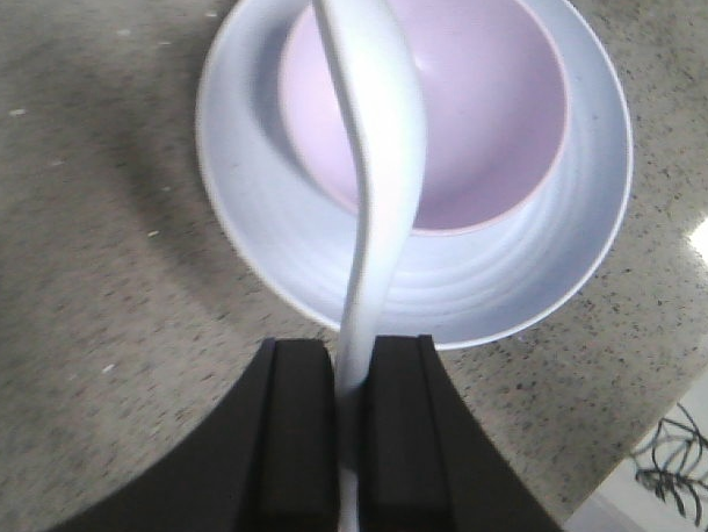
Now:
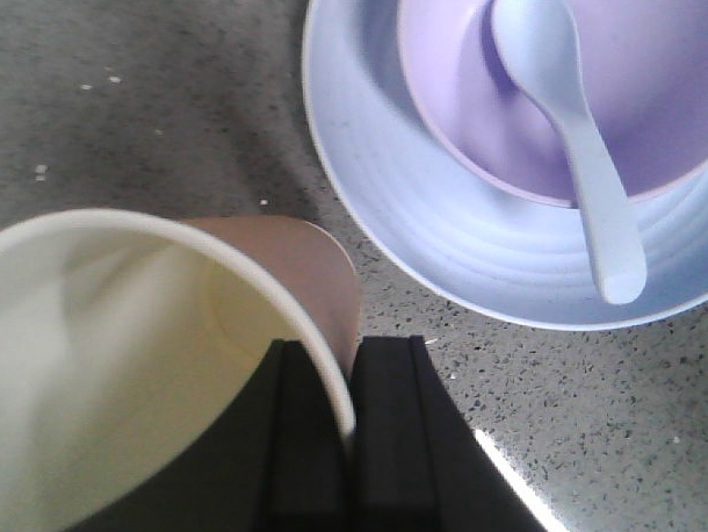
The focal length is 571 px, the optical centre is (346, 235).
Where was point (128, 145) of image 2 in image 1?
[23, 173]
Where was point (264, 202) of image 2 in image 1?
[152, 234]
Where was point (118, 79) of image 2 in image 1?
[22, 111]
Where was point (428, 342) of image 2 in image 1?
hidden
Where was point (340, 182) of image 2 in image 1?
[226, 214]
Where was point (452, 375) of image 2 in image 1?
hidden
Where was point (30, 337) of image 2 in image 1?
out of view
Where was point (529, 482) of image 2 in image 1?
hidden
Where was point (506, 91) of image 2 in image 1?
hidden
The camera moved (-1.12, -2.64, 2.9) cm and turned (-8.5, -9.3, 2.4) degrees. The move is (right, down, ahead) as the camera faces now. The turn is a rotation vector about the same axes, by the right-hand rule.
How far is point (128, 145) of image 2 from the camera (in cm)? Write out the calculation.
Match in image 1: (23, 173)
Lens distortion: small
With the camera's turn undone = (23, 173) rotated by (8.5, 9.3, -2.4) degrees = (126, 104)
Shift in y = 104 − 145 = -41 px
Pixels from centre = 104 − 235 = -131 px
Depth = (focal length × move down − pixels from centre × move ahead) / shift = (571 × (-2.64) − (-131) × 2.9) / (-41) = (-1507.44 − (-379.9)) / (-41) = -1127.54 / (-41) = 27.5 cm
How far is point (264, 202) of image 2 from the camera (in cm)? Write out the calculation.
Match in image 1: (152, 234)
Lens distortion: small
With the camera's turn undone = (152, 234) rotated by (8.5, 9.3, -2.4) degrees = (248, 156)
Shift in y = 156 − 202 = -46 px
Pixels from centre = 156 − 235 = -79 px
Depth = (focal length × move down − pixels from centre × move ahead) / shift = (571 × (-2.64) − (-79) × 2.9) / (-46) = (-1507.44 − (-229.1)) / (-46) = -1278.34 / (-46) = 27.8 cm
